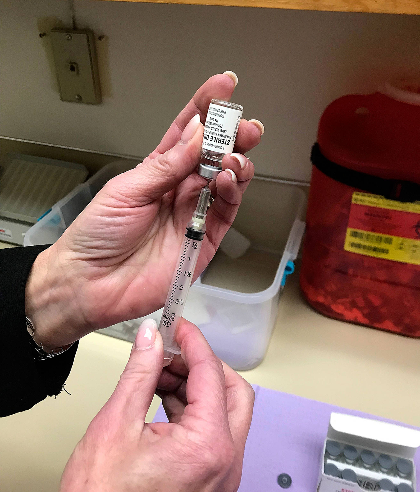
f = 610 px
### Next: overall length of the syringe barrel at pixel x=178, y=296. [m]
0.062m

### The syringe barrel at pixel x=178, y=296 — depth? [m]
0.279m

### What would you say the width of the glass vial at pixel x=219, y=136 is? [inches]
0.5in

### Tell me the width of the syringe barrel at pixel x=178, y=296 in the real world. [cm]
0.8cm

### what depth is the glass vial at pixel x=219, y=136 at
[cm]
24.9cm

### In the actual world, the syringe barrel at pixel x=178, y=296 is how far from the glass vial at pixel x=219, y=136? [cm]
7.6cm

